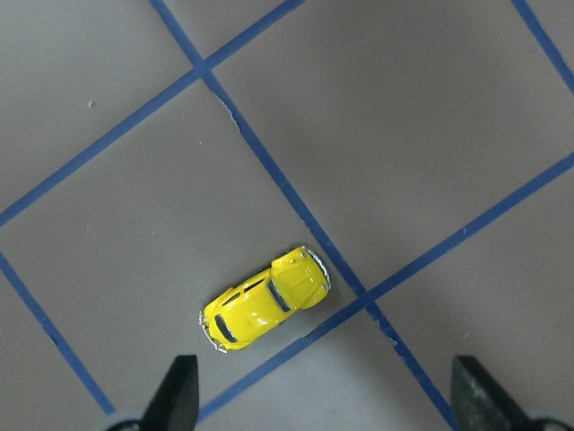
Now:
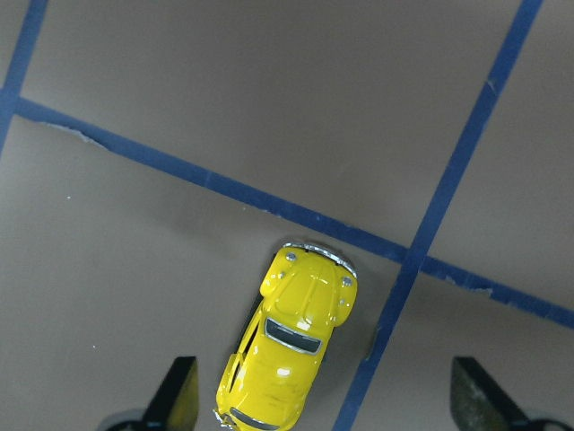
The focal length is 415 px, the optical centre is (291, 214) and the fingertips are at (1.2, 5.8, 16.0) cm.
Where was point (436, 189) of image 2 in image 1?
[402, 268]
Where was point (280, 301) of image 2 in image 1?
[282, 274]
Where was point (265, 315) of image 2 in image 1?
[270, 276]
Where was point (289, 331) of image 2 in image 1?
[278, 293]
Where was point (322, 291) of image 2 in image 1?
[308, 284]
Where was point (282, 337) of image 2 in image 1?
[273, 293]
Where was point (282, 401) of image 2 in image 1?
[250, 327]
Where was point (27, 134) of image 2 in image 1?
[200, 92]
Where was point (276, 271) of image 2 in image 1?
[290, 258]
